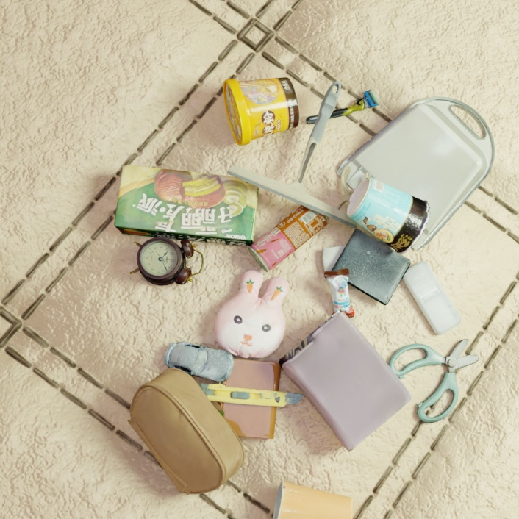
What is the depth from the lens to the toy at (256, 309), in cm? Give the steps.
Edge pixels: (251, 269), (251, 358)
True size across the line of sight ≈ 15.6 cm
Apparent size = 358 − 269 = 89 px
Focal length ≈ 670 px
Distance from the camera = focal length × true size ÷ apparent size = 670 × 15.6 ÷ 89 = 117.4 cm
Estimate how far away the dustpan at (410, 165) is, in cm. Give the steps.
Edge pixels: (337, 174), (493, 139)
True size across the line of sight ≈ 30.8 cm
Apparent size = √((493 − 337)² + (174 − 139)²) = 160 px
Distance from the camera = focal length × true size ÷ apparent size = 670 × 30.8 ÷ 160 = 129.0 cm
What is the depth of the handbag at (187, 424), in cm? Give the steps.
Edge pixels: (146, 382), (221, 485)
True size across the line of sight ≈ 20.8 cm
Apparent size = √((221 − 146)² + (485 − 382)²) = 127 px
Distance from the camera = focal length × true size ÷ apparent size = 670 × 20.8 ÷ 127 = 109.7 cm
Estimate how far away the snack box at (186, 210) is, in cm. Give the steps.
Edge pixels: (117, 198), (255, 213)
True size across the line of sight ≈ 24.8 cm
Apparent size = √((255 − 117)² + (213 − 198)²) = 139 px
Distance from the camera = focal length × true size ÷ apparent size = 670 × 24.8 ÷ 139 = 119.5 cm
